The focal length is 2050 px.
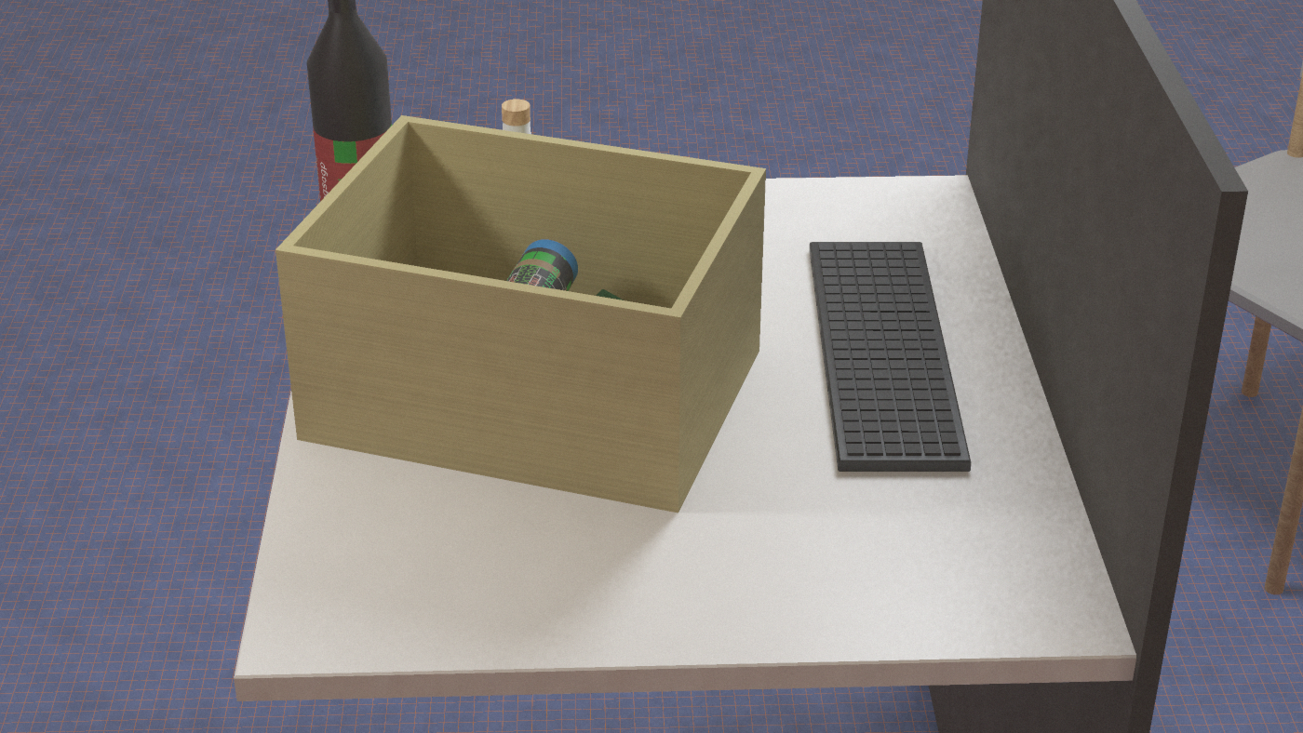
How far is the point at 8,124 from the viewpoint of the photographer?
4.381m

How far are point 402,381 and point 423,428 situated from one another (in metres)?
0.054

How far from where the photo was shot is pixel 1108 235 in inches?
73.26

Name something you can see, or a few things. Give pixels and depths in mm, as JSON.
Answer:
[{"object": "keyboard", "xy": [885, 360], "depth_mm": 2153}]

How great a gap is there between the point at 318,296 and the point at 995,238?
0.832m

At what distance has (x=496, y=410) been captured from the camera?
1.961 metres

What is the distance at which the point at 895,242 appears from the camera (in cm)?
236.8

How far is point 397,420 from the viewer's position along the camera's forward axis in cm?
200.6

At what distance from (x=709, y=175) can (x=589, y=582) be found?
46.3cm

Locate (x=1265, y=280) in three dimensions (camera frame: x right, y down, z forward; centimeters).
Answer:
(88.1, -12.4, 294.6)

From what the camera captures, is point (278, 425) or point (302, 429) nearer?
point (302, 429)

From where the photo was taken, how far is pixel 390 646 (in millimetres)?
1798

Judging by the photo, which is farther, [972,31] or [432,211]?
[972,31]

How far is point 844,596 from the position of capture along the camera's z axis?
6.089 ft

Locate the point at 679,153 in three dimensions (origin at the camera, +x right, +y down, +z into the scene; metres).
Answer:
(0.059, -0.445, 4.274)

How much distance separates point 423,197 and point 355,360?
0.292 metres

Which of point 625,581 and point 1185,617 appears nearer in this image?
point 625,581

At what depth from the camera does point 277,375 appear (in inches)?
140.51
